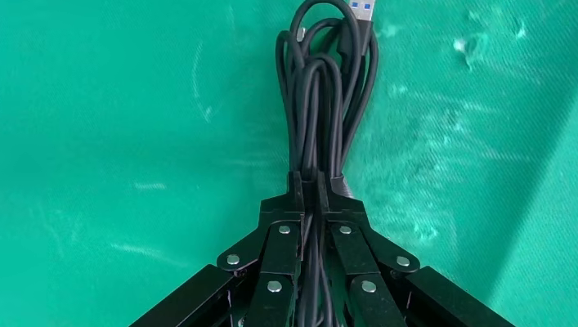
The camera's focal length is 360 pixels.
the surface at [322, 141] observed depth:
17cm
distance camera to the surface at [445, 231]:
18cm
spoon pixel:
No spoon in view
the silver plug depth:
17cm
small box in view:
NO
